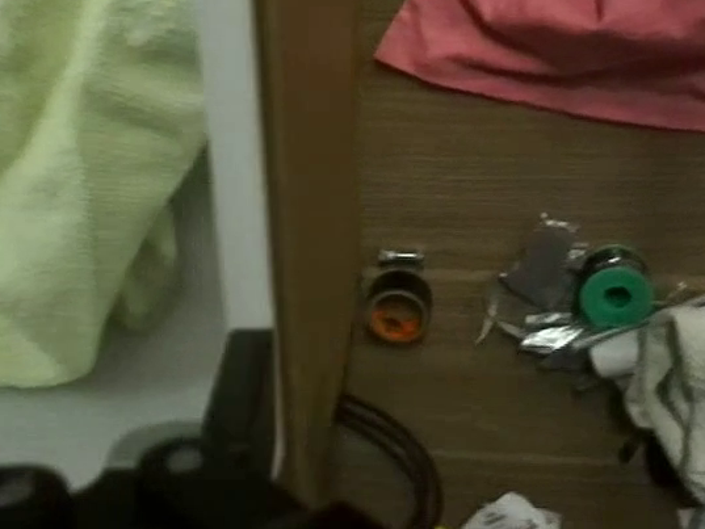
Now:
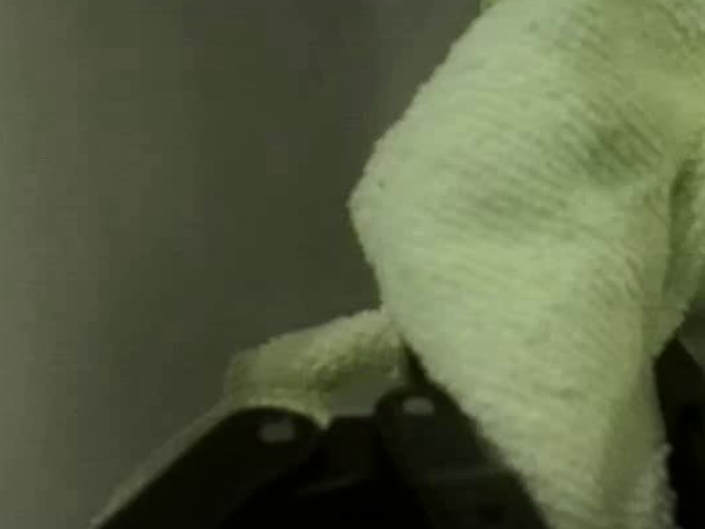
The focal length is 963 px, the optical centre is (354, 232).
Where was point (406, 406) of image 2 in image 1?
on the gripper
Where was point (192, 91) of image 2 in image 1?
out of view
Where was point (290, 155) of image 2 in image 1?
out of view
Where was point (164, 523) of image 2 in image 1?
on the gripper
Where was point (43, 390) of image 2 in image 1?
out of view
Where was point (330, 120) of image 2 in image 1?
out of view
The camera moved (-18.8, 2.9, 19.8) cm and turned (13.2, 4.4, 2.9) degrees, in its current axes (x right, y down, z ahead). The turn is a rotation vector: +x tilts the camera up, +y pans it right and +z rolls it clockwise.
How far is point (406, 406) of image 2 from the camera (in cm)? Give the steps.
In image 1: it moves with the camera, so can't triangulate
Depth ≈ 12.7 cm
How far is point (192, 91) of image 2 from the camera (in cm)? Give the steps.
In image 1: out of view, so can't triangulate
Depth ≈ 16.3 cm
